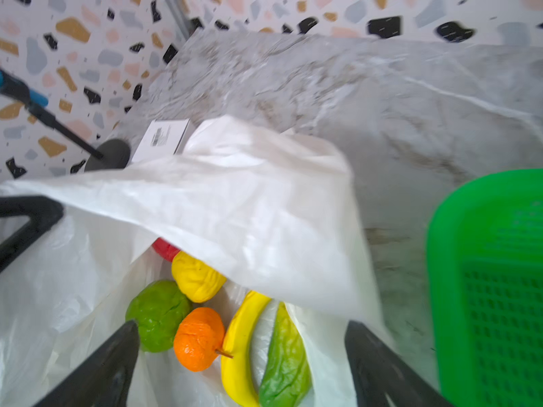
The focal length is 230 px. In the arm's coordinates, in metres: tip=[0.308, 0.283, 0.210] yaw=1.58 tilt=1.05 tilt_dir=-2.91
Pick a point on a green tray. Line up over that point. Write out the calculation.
Green tray: pixel (499, 246)
Where the gripper would land: (295, 339)
Gap right in the picture ≈ 0.187 m
Gap up in the picture ≈ 0.066 m
Picture right, in the arm's axes = (cos(yaw), sin(yaw)) = (cos(1.58), sin(1.58)) = (-0.009, 1.000)
Picture up, in the arm's axes = (-sin(yaw), cos(yaw)) = (-1.000, -0.009)
Move = gap right × picture right + gap up × picture up = 0.187 × (-0.009, 1.000) + 0.066 × (-1.000, -0.009) = (-0.068, 0.186) m
Goal = tip + move = (0.308, 0.283) + (-0.068, 0.186) = (0.240, 0.469) m
Distance to move = √((-0.068)² + 0.186²) = 0.198 m
Lined up before moving (within 0.02 m)? 0.198 ≥ 0.02, so no
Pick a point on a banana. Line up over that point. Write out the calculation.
Banana: pixel (235, 368)
Where the gripper would land: (295, 339)
Gap right in the picture ≈ -0.068 m
Gap up in the picture ≈ -0.022 m
Picture right, in the arm's axes = (cos(yaw), sin(yaw)) = (cos(1.58), sin(1.58)) = (-0.009, 1.000)
Picture up, in the arm's axes = (-sin(yaw), cos(yaw)) = (-1.000, -0.009)
Move = gap right × picture right + gap up × picture up = -0.068 × (-0.009, 1.000) + (-0.022) × (-1.000, -0.009) = (0.023, -0.068) m
Goal = tip + move = (0.308, 0.283) + (0.023, -0.068) = (0.331, 0.215) m
Distance to move = √(0.023² + (-0.068)²) = 0.072 m
Lined up before moving (within 0.02 m)? 0.072 ≥ 0.02, so no
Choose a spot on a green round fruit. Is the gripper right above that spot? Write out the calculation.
Green round fruit: pixel (160, 307)
Where the gripper would land: (295, 339)
Gap right in the picture ≈ -0.142 m
Gap up in the picture ≈ 0.031 m
Picture right, in the arm's axes = (cos(yaw), sin(yaw)) = (cos(1.58), sin(1.58)) = (-0.009, 1.000)
Picture up, in the arm's axes = (-sin(yaw), cos(yaw)) = (-1.000, -0.009)
Move = gap right × picture right + gap up × picture up = -0.142 × (-0.009, 1.000) + 0.031 × (-1.000, -0.009) = (-0.030, -0.142) m
Goal = tip + move = (0.308, 0.283) + (-0.030, -0.142) = (0.278, 0.141) m
Distance to move = √((-0.030)² + (-0.142)²) = 0.145 m
Lined up (within 0.02 m)? 0.145 ≥ 0.02, so no
